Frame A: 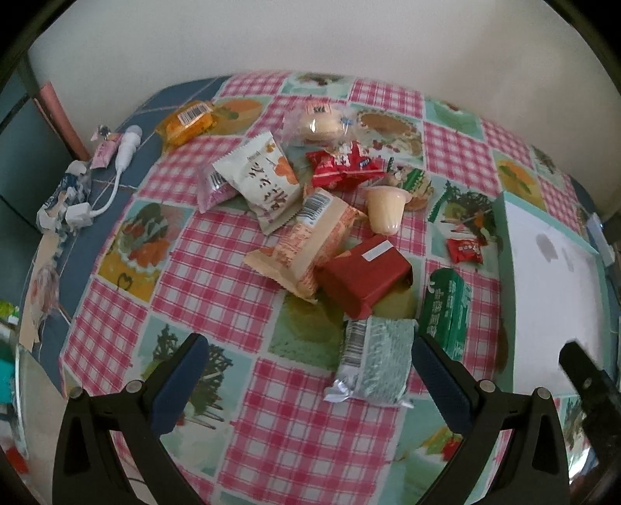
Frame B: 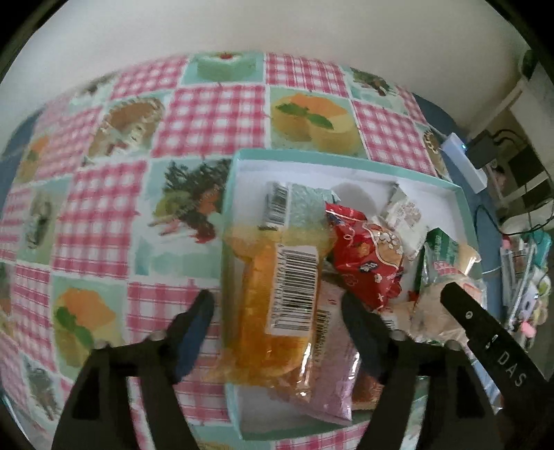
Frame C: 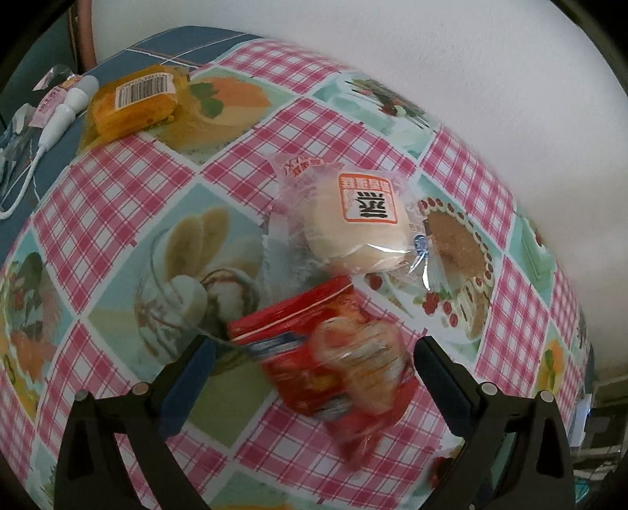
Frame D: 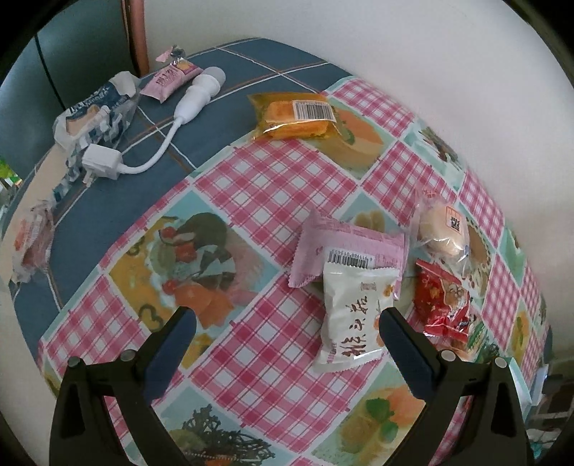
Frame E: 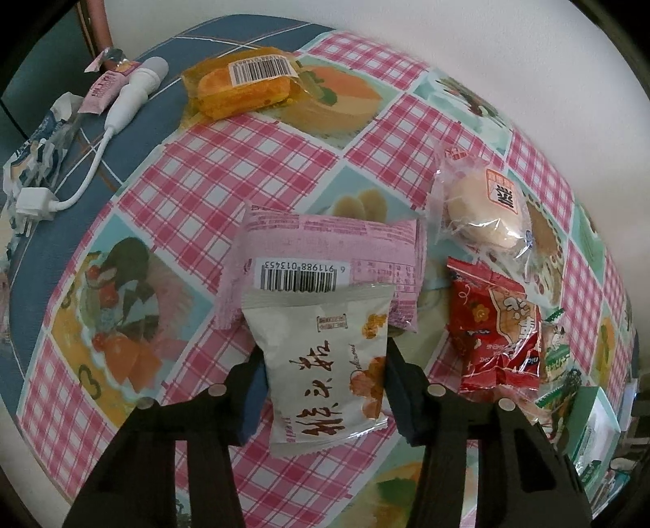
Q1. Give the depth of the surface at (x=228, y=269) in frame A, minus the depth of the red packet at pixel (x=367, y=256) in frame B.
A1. 0.072 meters.

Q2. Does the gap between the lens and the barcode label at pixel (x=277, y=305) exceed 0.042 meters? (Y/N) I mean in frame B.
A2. Y.

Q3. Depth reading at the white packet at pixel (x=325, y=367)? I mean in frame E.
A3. 0.098 meters.

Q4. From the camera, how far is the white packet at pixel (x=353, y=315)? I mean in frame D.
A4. 0.148 meters.

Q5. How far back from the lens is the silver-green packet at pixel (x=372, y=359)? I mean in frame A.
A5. 0.147 meters.

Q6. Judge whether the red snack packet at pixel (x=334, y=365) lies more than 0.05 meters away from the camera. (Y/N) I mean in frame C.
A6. Y.

